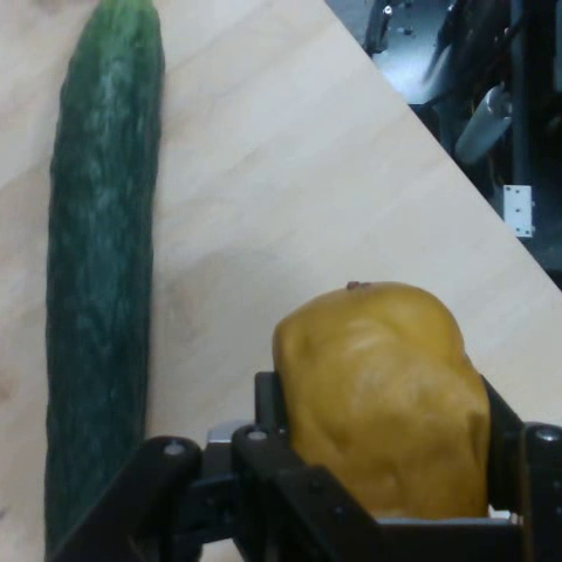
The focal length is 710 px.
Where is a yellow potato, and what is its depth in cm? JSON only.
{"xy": [382, 399], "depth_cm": 15.0}
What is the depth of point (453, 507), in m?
0.14
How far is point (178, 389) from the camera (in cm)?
27.5
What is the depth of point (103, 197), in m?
0.25
